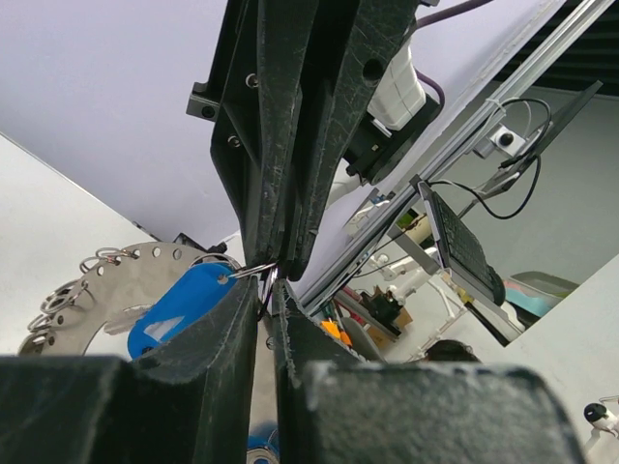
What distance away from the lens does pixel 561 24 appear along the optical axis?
2.449ft

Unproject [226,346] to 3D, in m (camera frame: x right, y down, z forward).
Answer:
(-0.017, 0.023, 0.082)

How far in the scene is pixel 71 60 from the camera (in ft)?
2.274

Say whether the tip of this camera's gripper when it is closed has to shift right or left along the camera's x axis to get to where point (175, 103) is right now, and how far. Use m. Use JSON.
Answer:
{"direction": "left", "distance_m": 0.228}

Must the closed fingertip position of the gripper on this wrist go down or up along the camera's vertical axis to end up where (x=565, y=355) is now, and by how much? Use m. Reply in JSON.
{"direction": "down", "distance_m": 0.635}

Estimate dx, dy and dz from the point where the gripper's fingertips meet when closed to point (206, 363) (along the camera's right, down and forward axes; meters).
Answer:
(-0.002, 0.004, -0.078)

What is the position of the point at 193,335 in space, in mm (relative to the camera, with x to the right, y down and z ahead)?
(-25, 22, 88)

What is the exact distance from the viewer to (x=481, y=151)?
2.723 feet

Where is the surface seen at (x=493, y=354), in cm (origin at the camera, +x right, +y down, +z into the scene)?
(109.5, 73.1, 256.1)

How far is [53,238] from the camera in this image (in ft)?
1.816

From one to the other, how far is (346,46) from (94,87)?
71.3cm

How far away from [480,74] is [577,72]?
2476 millimetres

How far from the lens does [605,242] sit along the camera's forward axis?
2512 mm

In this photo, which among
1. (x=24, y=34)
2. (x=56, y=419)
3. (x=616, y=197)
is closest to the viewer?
(x=56, y=419)

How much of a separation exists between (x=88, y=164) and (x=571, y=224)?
9.284 feet

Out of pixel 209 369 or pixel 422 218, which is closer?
pixel 209 369

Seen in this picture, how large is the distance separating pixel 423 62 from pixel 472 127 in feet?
0.528

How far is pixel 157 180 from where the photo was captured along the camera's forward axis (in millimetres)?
792

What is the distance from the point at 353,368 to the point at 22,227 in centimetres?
62.1

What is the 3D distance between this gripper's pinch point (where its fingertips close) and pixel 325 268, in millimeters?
759

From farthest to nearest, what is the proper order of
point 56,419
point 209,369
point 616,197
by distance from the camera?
point 616,197 > point 209,369 > point 56,419

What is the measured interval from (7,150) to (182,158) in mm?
285

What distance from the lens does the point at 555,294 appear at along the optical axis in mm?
2552

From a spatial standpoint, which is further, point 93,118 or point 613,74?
point 613,74

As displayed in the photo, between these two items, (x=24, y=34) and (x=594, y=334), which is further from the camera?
(x=594, y=334)

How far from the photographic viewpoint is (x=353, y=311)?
150.1 cm

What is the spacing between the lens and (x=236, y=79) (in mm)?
172
